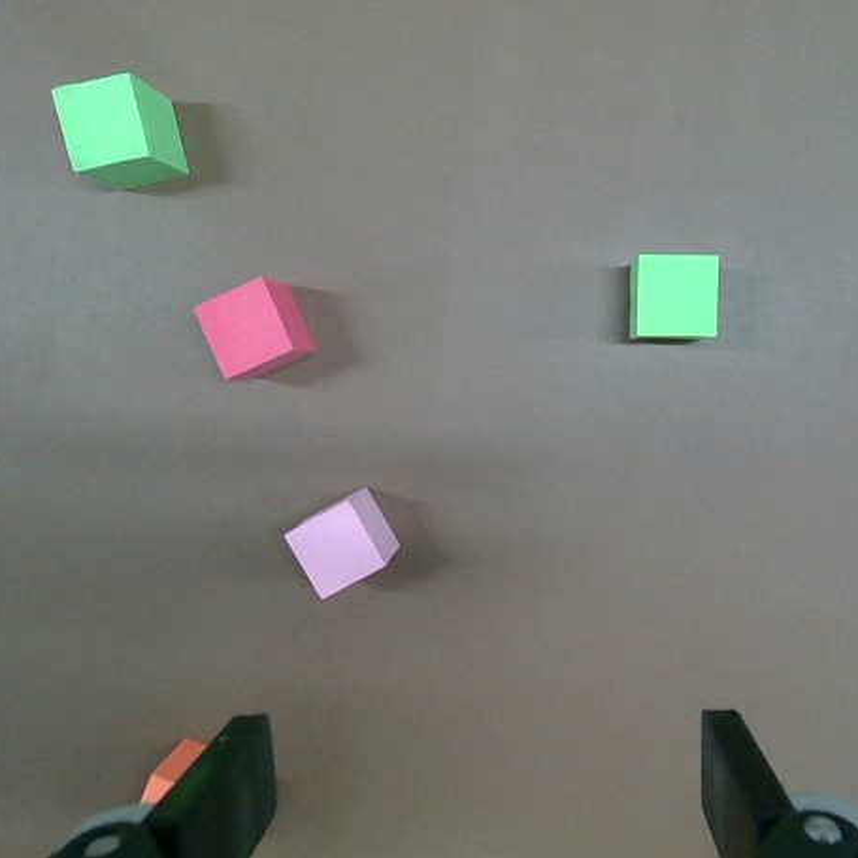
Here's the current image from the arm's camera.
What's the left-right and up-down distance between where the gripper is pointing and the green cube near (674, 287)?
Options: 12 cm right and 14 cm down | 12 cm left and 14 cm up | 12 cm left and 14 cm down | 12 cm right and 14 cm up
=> 12 cm right and 14 cm up
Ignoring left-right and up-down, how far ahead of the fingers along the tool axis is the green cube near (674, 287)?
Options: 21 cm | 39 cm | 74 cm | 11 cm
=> 39 cm
